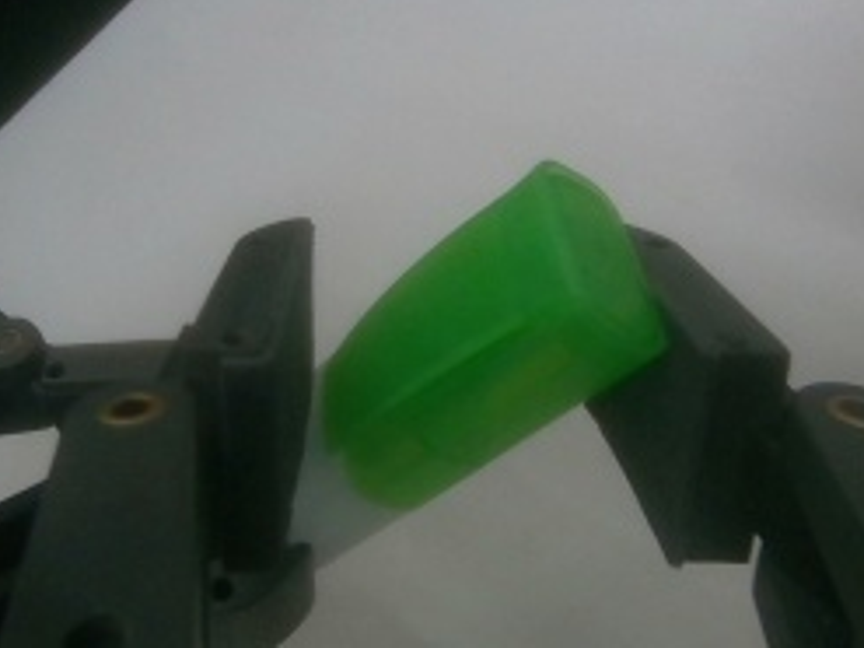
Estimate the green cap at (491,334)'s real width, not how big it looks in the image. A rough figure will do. 2 cm
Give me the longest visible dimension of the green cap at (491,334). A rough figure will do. Roughly 4 cm at its longest.
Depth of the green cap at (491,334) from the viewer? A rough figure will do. Somewhere near 8 cm.
